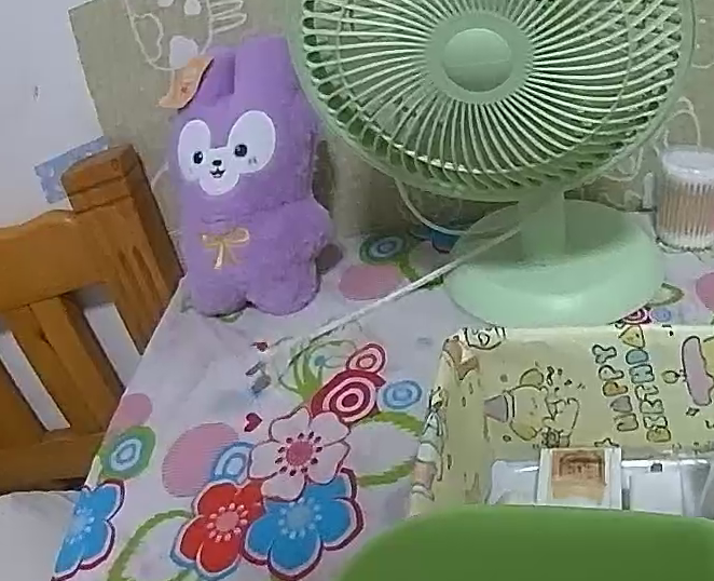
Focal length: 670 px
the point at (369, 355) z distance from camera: 0.48 meters
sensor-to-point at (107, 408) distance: 0.76 meters
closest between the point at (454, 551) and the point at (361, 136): The point at (454, 551)
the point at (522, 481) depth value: 0.34 meters
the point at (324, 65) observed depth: 0.37 meters
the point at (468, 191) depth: 0.41 meters
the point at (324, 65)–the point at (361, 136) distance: 0.05 meters
